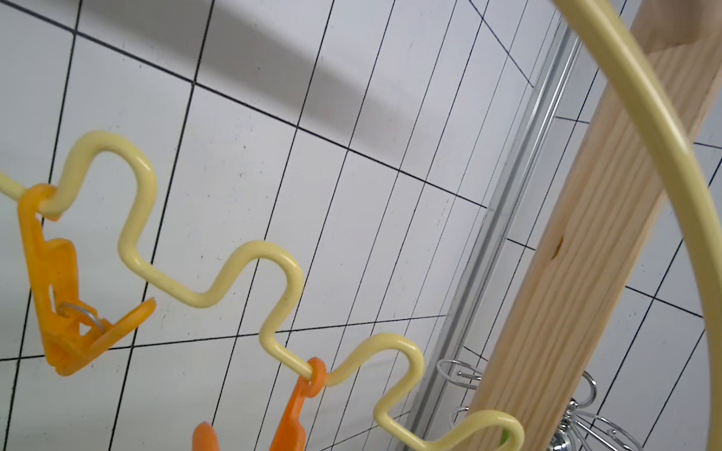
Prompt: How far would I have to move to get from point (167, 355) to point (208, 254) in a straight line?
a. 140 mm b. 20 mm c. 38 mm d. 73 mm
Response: d.

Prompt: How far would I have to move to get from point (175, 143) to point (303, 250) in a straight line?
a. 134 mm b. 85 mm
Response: a.

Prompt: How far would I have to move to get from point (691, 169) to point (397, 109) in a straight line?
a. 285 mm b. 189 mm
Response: a.

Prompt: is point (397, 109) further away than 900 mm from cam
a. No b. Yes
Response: a.

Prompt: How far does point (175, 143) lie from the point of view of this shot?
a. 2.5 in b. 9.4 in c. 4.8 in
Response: b.

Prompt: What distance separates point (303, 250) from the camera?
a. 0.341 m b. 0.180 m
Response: a.

